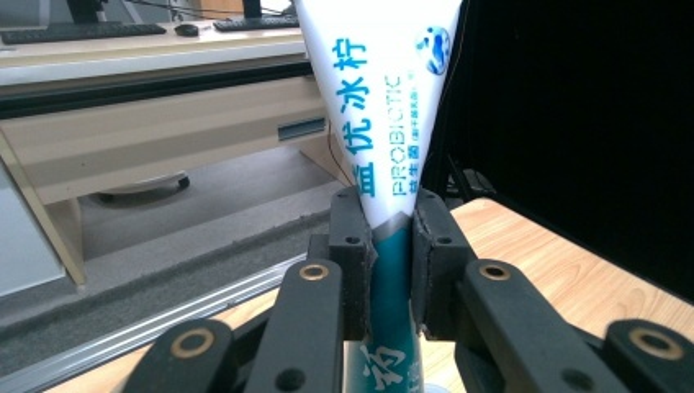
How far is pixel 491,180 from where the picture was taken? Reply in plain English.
Approximately 1436 mm.
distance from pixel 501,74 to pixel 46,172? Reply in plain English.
Best guess: 1475 mm.
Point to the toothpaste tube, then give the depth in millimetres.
385,105, 81 mm
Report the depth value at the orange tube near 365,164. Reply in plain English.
I'd need a view that shows the orange tube, and this one doesn't.
